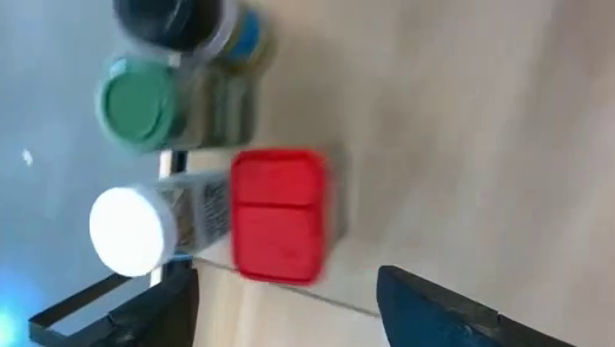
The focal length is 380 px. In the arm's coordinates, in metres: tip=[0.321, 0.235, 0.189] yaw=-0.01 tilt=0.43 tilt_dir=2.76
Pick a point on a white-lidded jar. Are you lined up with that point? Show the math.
White-lidded jar: pixel (127, 230)
Going straight down, the gripper lands at: (365, 199)
Gap right in the picture ≈ -0.091 m
Gap up in the picture ≈ -0.001 m
Picture right, in the arm's axes = (cos(yaw), sin(yaw)) = (cos(-0.01), sin(-0.01)) = (1.000, -0.010)
Picture up, in the arm's axes = (-sin(yaw), cos(yaw)) = (0.010, 1.000)
Move = gap right × picture right + gap up × picture up = -0.091 × (1.000, -0.010) + (-0.001) × (0.010, 1.000) = (-0.091, 0.000) m
Goal = tip + move = (0.321, 0.235) + (-0.091, 0.000) = (0.230, 0.235) m
Length of the move = √((-0.091)² + 0.000²) = 0.091 m
Lined up (within 0.02 m)? 0.091 ≥ 0.02, so no
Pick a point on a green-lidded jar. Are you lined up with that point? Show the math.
Green-lidded jar: pixel (143, 105)
Going straight down, the gripper lands at: (365, 199)
Gap right in the picture ≈ -0.078 m
Gap up in the picture ≈ 0.055 m
Picture right, in the arm's axes = (cos(yaw), sin(yaw)) = (cos(-0.01), sin(-0.01)) = (1.000, -0.010)
Picture up, in the arm's axes = (-sin(yaw), cos(yaw)) = (0.010, 1.000)
Move = gap right × picture right + gap up × picture up = -0.078 × (1.000, -0.010) + 0.055 × (0.010, 1.000) = (-0.077, 0.056) m
Goal = tip + move = (0.321, 0.235) + (-0.077, 0.056) = (0.244, 0.291) m
Length of the move = √((-0.077)² + 0.056²) = 0.095 m
Lined up (within 0.02 m)? 0.095 ≥ 0.02, so no
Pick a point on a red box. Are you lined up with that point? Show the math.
Red box: pixel (277, 215)
Going straight down, the gripper lands at: (365, 199)
Gap right in the picture ≈ -0.028 m
Gap up in the picture ≈ 0.005 m, after correcting for the viewing angle (in raw pixels, the point is below the landing spot)
Picture right, in the arm's axes = (cos(yaw), sin(yaw)) = (cos(-0.01), sin(-0.01)) = (1.000, -0.010)
Picture up, in the arm's axes = (-sin(yaw), cos(yaw)) = (0.010, 1.000)
Move = gap right × picture right + gap up × picture up = -0.028 × (1.000, -0.010) + 0.005 × (0.010, 1.000) = (-0.028, 0.005) m
Goal = tip + move = (0.321, 0.235) + (-0.028, 0.005) = (0.293, 0.240) m
Length of the move = √((-0.028)² + 0.005²) = 0.028 m
Lined up (within 0.02 m)? 0.028 ≥ 0.02, so no
